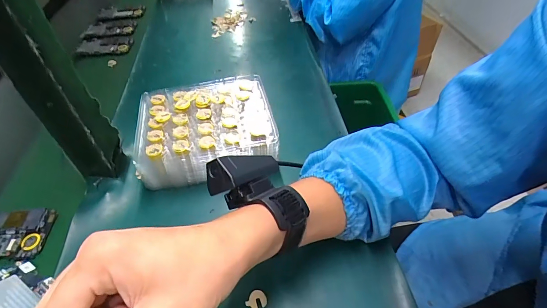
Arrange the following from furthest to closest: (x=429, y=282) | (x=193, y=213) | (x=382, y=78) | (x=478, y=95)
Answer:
(x=382, y=78), (x=429, y=282), (x=193, y=213), (x=478, y=95)

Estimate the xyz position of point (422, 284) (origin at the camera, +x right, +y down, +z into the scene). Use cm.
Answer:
(22.1, 19.4, 47.3)

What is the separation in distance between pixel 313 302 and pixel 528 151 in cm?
22.2

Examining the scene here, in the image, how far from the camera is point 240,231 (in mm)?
222

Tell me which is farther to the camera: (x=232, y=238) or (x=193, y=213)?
(x=193, y=213)

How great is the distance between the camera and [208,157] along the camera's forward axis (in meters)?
0.362

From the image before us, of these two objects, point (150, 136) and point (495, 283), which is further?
point (495, 283)

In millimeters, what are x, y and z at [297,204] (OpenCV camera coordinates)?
(19, 41, 251)

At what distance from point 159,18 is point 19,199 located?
0.467 metres

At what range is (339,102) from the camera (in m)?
0.787

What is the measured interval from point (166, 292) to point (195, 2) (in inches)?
30.94

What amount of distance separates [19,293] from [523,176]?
1.339 feet

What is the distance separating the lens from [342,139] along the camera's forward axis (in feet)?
1.168

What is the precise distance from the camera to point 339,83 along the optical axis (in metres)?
0.766

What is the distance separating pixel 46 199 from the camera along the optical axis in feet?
1.642

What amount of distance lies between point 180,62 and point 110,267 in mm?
468

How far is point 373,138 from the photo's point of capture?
33.4 cm

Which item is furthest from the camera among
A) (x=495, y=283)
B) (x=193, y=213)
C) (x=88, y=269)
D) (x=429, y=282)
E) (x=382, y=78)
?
(x=382, y=78)

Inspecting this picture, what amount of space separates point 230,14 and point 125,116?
0.416 metres

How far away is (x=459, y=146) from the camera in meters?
0.297

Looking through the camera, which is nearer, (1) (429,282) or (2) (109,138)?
(2) (109,138)

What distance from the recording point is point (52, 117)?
0.301 metres

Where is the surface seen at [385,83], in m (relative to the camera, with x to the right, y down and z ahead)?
(0.275, -0.175, 0.785)
